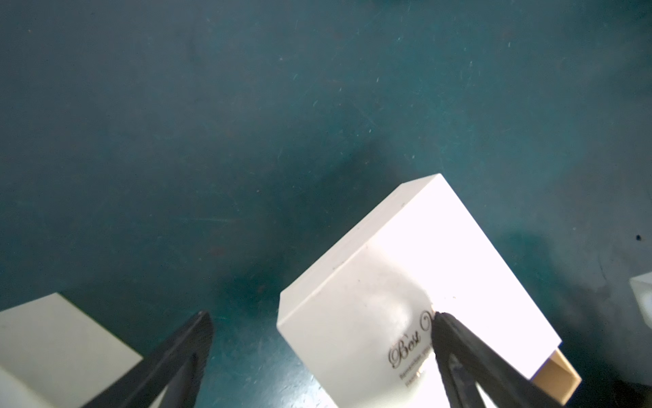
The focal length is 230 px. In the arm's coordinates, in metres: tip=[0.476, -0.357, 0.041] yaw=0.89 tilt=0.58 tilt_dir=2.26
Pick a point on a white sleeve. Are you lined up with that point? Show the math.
White sleeve: at (406, 282)
Spot straight below the gripper: (323, 328)
Gap right in the image ~ 0.032 m
Gap up in the image ~ 0.019 m
Image right, in the arm's axes = (cos(yaw), sin(yaw)) = (cos(0.89), sin(0.89)) = (0.629, 0.777)
Image up, in the arm's axes = (-sin(yaw), cos(yaw)) = (-0.777, 0.629)
Move = gap right * image right + gap up * image up = 0.032 * (0.629, 0.777) + 0.019 * (-0.777, 0.629) = (0.005, 0.037) m
Goal = tip + move = (0.476, -0.357) + (0.005, 0.037) = (0.481, -0.320) m
Length of the move = sqrt(0.005**2 + 0.037**2) = 0.037 m
Lined up (within 0.02 m)? 0.037 >= 0.02, so no
